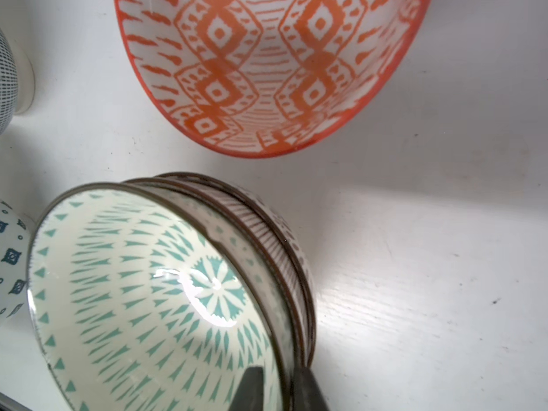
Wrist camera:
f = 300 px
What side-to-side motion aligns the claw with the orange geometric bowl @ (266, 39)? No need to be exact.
Left: 3 millimeters

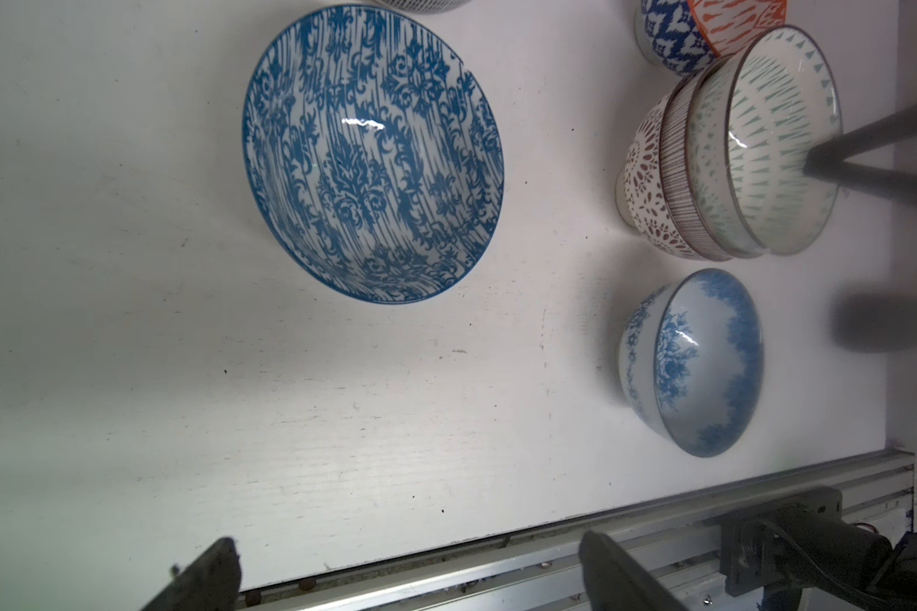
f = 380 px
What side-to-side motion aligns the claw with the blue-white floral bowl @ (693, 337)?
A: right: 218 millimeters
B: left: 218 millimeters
A: right: 218 millimeters

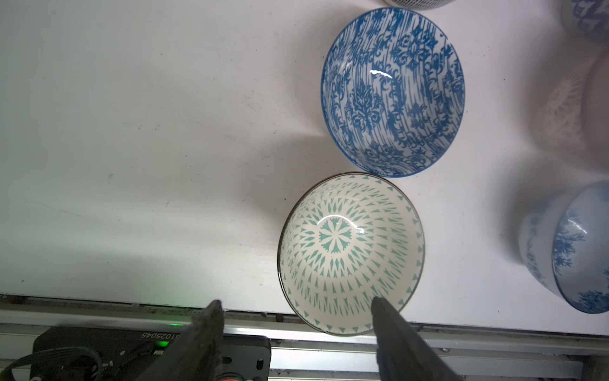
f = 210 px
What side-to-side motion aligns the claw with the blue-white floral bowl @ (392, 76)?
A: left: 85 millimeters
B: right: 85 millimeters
B: right: 85 millimeters

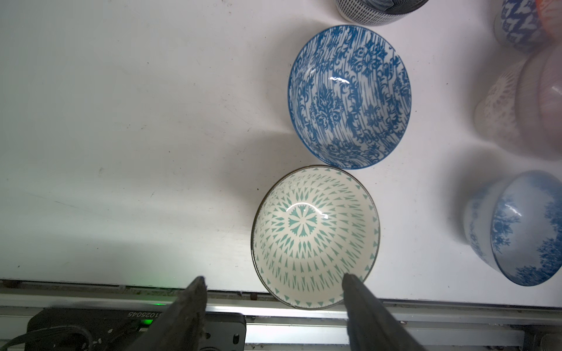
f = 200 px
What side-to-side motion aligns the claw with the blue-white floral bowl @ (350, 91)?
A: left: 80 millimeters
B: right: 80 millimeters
B: right: 80 millimeters

